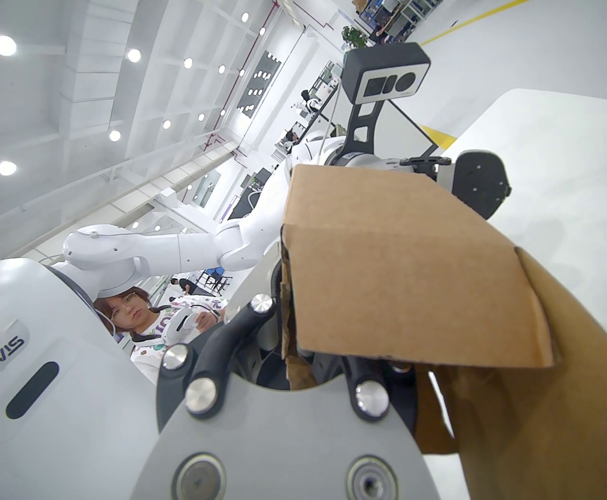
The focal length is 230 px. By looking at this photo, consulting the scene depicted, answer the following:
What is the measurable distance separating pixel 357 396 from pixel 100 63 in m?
5.380

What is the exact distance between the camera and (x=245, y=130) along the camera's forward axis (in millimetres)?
6059

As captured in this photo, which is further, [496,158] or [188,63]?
[188,63]

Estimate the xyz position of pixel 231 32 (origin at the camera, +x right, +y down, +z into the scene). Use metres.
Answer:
(-1.560, -4.603, 4.828)

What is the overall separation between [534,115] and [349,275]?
1.513 ft

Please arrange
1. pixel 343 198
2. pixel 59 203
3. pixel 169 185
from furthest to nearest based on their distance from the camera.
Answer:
pixel 169 185 > pixel 59 203 > pixel 343 198

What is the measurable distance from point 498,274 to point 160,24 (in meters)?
5.497

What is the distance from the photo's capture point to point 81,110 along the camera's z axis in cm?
348.7

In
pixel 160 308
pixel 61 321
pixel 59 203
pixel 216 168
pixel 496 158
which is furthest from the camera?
pixel 216 168

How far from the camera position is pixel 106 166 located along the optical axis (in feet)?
14.298

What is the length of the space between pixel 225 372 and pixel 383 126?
4.799ft

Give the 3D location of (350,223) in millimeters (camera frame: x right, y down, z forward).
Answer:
(18, -5, 81)

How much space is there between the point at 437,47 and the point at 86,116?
5303mm

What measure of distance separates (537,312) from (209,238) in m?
0.518

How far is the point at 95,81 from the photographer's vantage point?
3389 mm

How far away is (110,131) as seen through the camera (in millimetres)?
4066

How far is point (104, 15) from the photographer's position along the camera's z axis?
2.870 metres

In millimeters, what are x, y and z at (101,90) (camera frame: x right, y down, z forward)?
(-3409, -2508, 3570)

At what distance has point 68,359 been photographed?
0.268 meters

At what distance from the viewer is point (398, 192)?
10.4cm

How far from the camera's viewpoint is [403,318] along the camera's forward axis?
6.4cm

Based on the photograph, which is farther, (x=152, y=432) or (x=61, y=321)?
(x=152, y=432)

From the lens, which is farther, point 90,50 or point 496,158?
point 90,50
